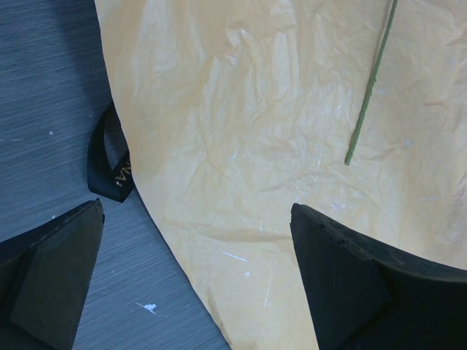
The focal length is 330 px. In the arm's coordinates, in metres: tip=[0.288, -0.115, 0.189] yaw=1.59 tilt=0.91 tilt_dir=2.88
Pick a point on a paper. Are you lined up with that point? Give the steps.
Paper: at (238, 56)
Spot straight below the gripper: (142, 186)
Offset right in the picture ≈ 0.093 m
Offset up in the picture ≈ 0.121 m
Picture right, in the arm's axes = (cos(yaw), sin(yaw)) = (cos(1.59), sin(1.59)) = (-0.019, 1.000)
Picture up, in the arm's axes = (-sin(yaw), cos(yaw)) = (-1.000, -0.019)
Move = offset right × picture right + offset up × picture up = 0.093 × (-0.019, 1.000) + 0.121 × (-1.000, -0.019) = (-0.123, 0.091) m
Target = tip + move = (0.288, -0.115) + (-0.123, 0.091) = (0.165, -0.024) m
Distance to move = √((-0.123)² + 0.091²) = 0.153 m
Lined up (within 0.02 m)? 0.153 ≥ 0.02, so no
